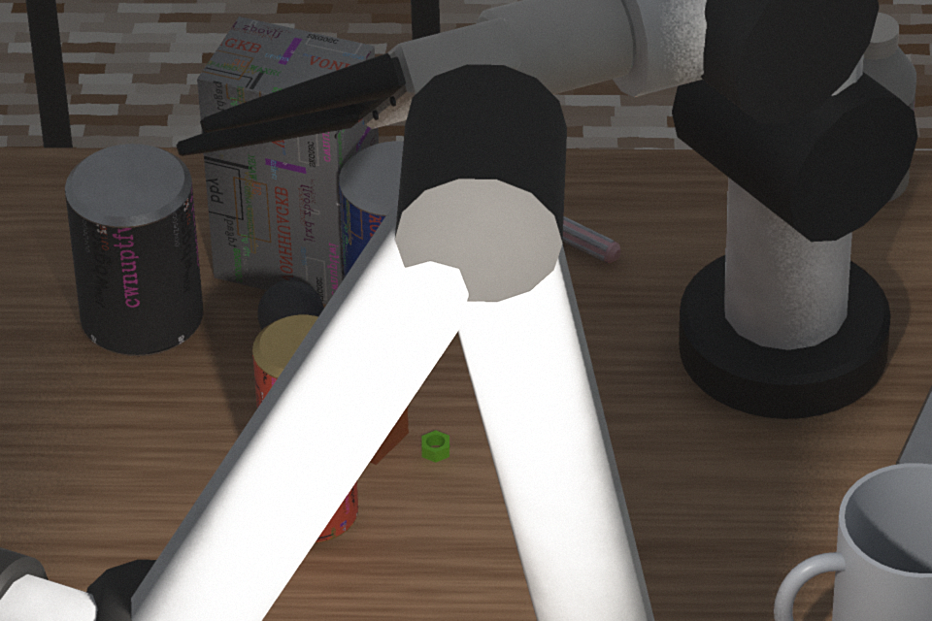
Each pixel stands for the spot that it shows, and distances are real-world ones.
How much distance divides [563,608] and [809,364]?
47.7cm

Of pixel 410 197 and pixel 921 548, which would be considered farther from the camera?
pixel 921 548

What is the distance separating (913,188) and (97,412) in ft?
1.740

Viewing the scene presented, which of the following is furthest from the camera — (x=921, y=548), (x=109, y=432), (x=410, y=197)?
(x=109, y=432)

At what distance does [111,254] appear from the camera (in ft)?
7.302

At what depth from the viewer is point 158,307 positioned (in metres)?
2.256

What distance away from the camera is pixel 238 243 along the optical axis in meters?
2.306

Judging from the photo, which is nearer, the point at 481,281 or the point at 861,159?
the point at 481,281

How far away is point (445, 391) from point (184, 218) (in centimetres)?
18.4

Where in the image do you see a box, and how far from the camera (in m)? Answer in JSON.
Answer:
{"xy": [278, 180], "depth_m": 2.260}

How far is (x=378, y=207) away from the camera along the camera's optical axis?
219.5 cm

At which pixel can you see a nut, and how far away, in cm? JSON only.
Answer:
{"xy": [435, 441], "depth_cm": 222.0}

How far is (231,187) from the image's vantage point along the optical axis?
227.7 cm

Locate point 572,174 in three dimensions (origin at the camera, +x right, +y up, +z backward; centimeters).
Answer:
(6.7, 8.5, -240.0)

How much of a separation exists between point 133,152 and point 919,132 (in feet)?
5.372

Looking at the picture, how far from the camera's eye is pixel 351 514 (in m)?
2.164

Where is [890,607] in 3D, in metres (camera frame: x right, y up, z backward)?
(0.224, -0.157, -2.016)

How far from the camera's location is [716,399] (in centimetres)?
223.9

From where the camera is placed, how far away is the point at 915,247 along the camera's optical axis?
2.342m
